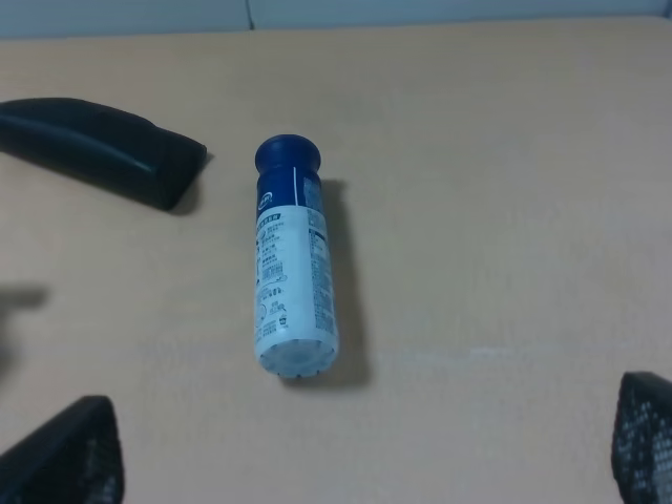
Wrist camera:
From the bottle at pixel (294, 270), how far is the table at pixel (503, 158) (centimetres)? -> about 24.9 centimetres
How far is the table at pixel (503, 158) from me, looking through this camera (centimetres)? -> about 54.6 centimetres
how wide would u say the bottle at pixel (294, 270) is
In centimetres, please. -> about 4.8 centimetres
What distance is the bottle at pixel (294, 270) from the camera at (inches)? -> about 15.2 inches
